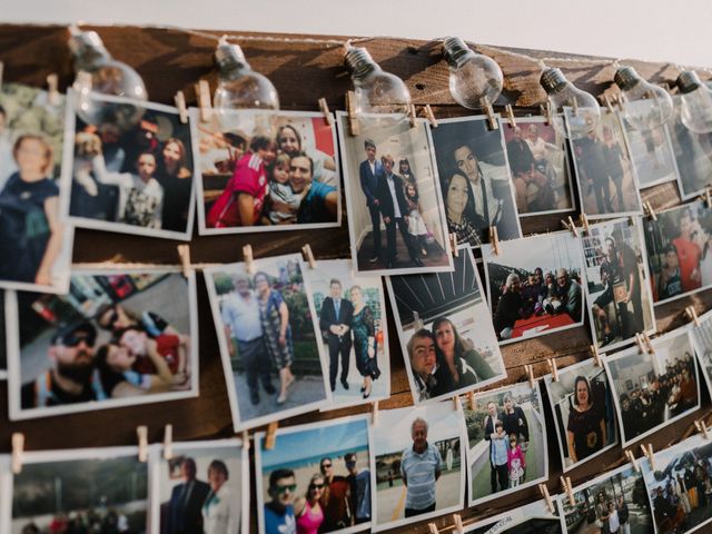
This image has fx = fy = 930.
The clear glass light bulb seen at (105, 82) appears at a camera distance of 724 millimeters.
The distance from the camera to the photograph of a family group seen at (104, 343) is 734 millimeters.
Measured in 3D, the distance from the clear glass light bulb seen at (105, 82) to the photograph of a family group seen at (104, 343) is 204 millimeters.
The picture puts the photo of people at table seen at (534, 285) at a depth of 950 millimeters.
